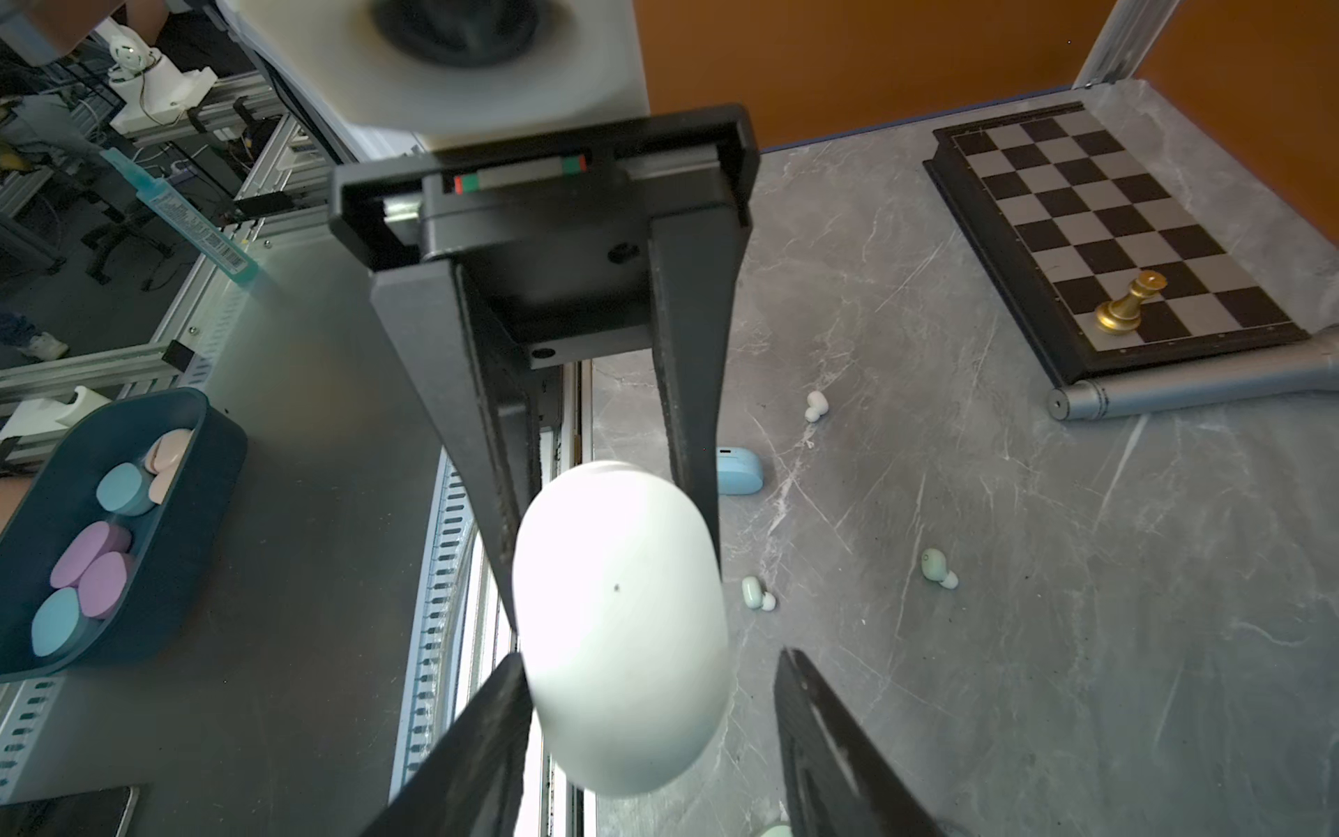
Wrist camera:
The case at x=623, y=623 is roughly 3.7 cm across.
